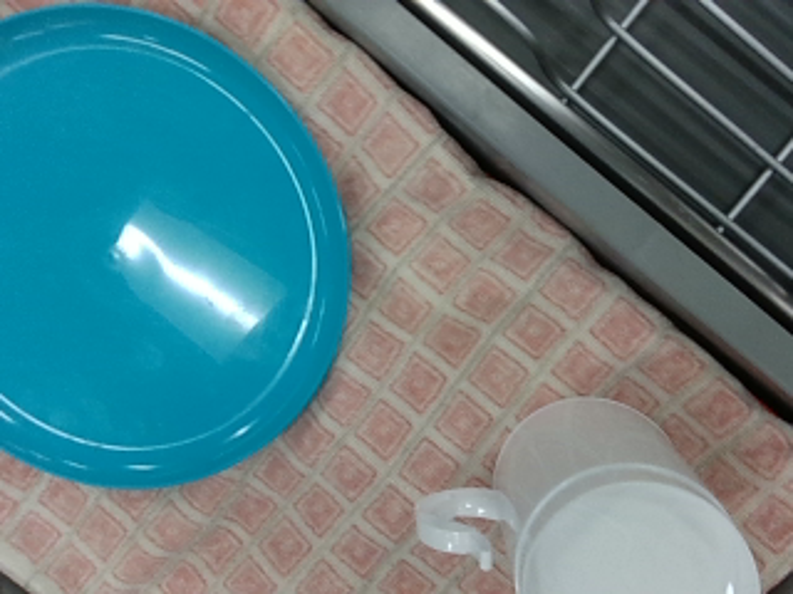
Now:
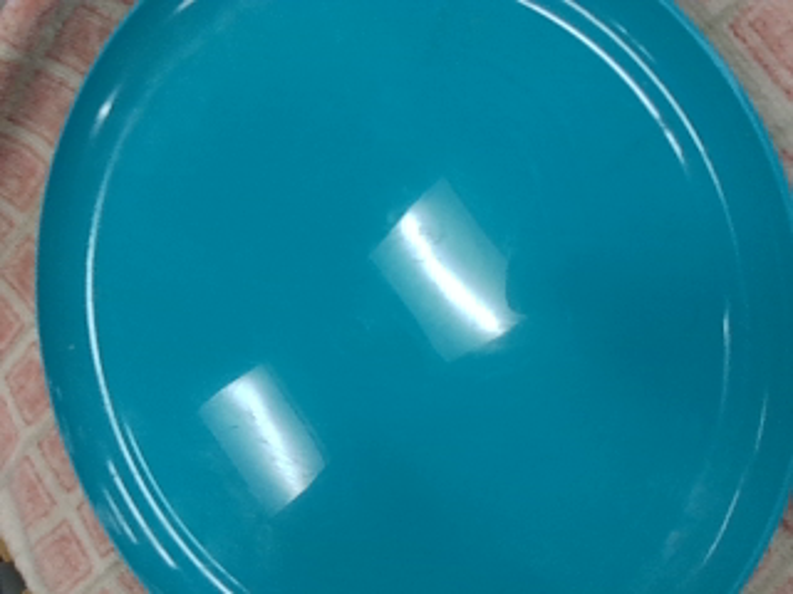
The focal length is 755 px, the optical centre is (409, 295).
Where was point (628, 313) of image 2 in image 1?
[261, 209]
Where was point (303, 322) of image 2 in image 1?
[82, 259]
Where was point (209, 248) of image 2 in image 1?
[6, 229]
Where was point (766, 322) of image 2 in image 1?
[320, 198]
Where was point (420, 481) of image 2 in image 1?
[175, 331]
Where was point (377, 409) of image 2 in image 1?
[141, 298]
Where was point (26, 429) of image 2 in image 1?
out of view
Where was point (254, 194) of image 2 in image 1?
[31, 189]
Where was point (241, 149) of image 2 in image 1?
[17, 163]
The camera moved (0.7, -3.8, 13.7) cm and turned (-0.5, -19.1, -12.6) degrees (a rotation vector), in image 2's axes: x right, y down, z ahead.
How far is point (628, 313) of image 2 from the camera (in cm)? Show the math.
Same point in image 1: (261, 209)
Lens distortion: small
With the camera's turn undone = (261, 209) rotated by (0.5, 19.1, 12.6) degrees = (536, 200)
Shift in y = 200 - 313 = -113 px
Pixels from centre = 200 - 295 = -95 px
Depth = (focal length × move down - pixels from centre × move ahead) / shift = (755 × (-3.8) - (-95) × 13.7) / (-113) = (-2869 - (-1301.5)) / (-113) = -1567.5 / (-113) = 13.9 cm
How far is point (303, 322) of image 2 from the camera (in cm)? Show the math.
Same point in image 1: (82, 259)
Lens distortion: small
With the camera's turn undone = (82, 259) rotated by (0.5, 19.1, 12.6) degrees = (365, 217)
Shift in y = 217 - 322 = -105 px
Pixels from centre = 217 - 295 = -78 px
Depth = (focal length × move down - pixels from centre × move ahead) / shift = (755 × (-3.8) - (-78) × 13.7) / (-105) = (-2869 - (-1068.6)) / (-105) = -1800.4 / (-105) = 17.1 cm
